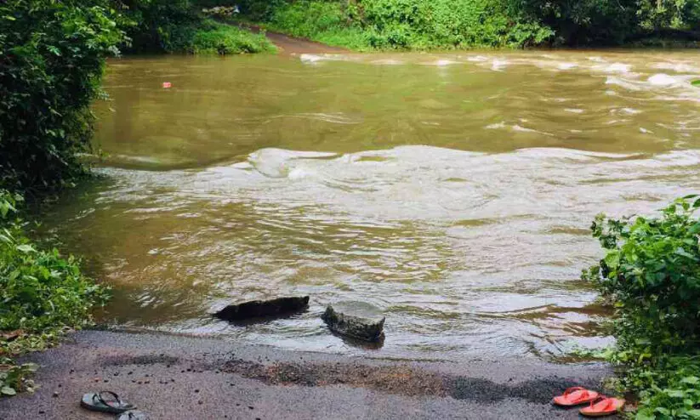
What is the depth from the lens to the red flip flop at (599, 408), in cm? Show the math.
Edges: (579, 411), (625, 402)
Physical span parallel to the image plane ≈ 28.3 cm
Span in the image = √((625 − 579)² + (411 − 402)²) = 47 px
Focal length ≈ 690 px
Distance from the camera = focal length × physical span ÷ span in the image = 690 × 28.3 ÷ 47 = 415.5 cm
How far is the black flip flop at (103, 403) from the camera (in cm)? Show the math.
Edges: (80, 401), (134, 407)
Physical span parallel to the image plane ≈ 31.2 cm
Span in the image = √((134 − 80)² + (407 − 401)²) = 54 px
Distance from the camera = focal length × physical span ÷ span in the image = 690 × 31.2 ÷ 54 = 398.7 cm
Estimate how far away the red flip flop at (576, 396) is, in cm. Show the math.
Edges: (552, 401), (599, 392)
Physical span parallel to the image plane ≈ 29.4 cm
Span in the image = √((599 − 552)² + (401 − 392)²) = 48 px
Distance from the camera = focal length × physical span ÷ span in the image = 690 × 29.4 ÷ 48 = 422.6 cm
